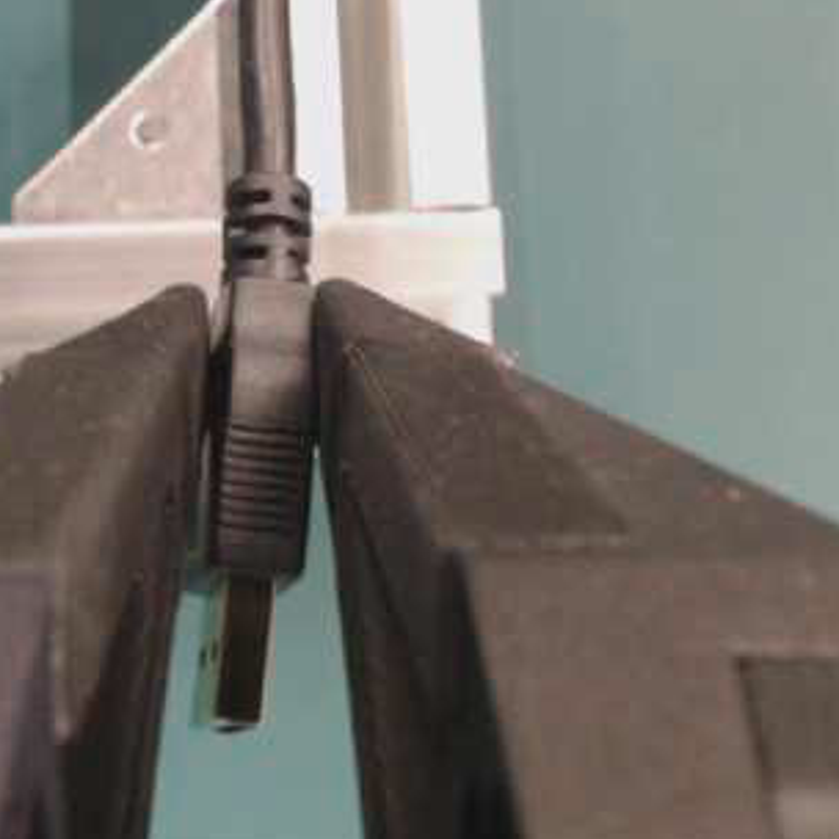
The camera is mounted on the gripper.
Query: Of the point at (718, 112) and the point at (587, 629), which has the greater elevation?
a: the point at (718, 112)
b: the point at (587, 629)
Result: b: the point at (587, 629)
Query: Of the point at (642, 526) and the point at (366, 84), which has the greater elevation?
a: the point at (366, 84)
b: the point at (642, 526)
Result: b: the point at (642, 526)
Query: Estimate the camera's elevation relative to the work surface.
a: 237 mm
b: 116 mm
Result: a: 237 mm
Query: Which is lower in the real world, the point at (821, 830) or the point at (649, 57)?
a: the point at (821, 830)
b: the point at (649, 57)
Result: b: the point at (649, 57)
